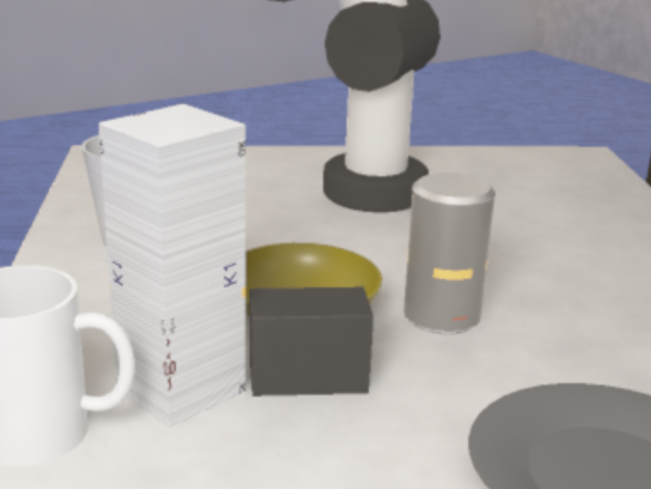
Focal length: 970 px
The depth of the plate at pixel x=619, y=471 is 25.4in.
The distance of the box at pixel x=310, y=341 from the plate at pixel x=619, y=471 is about 8.9in.
From the camera's viewpoint, the closer of the box at pixel x=310, y=341 and point x=629, y=332 is the box at pixel x=310, y=341.
Of the can at pixel x=448, y=252 and the mug at pixel x=28, y=363, the one nearer the lens is the mug.
Measured from the camera, point x=359, y=373 is 28.2in away.
